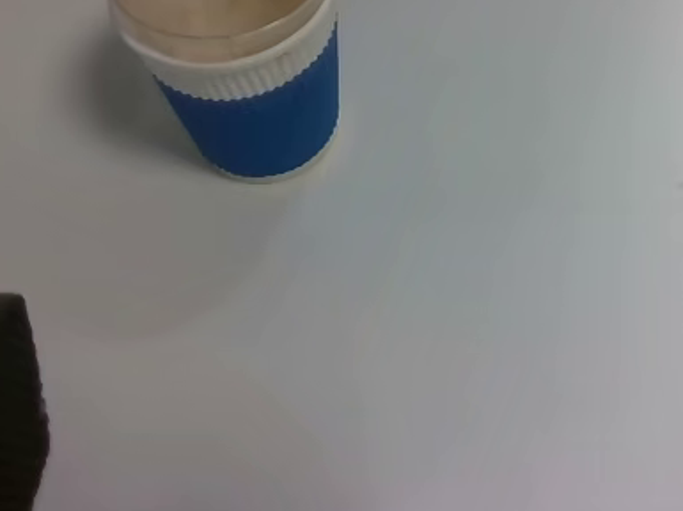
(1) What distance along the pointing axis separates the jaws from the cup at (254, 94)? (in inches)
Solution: about 8.8 in
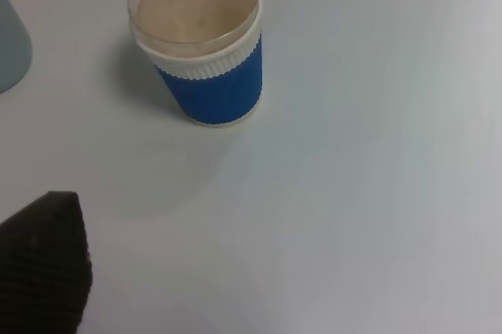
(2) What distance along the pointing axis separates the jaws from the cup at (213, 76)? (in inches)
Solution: about 8.8 in
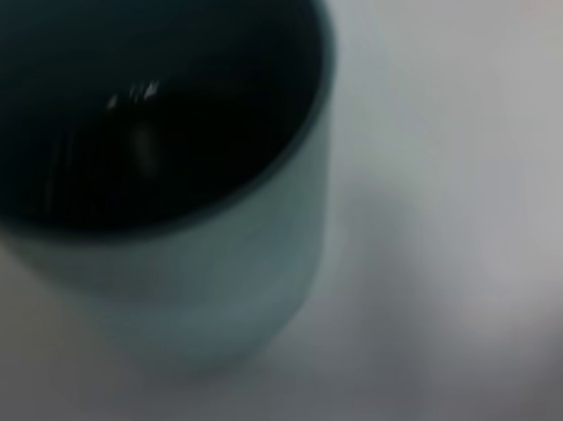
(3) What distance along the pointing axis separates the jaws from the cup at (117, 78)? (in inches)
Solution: about 3.4 in
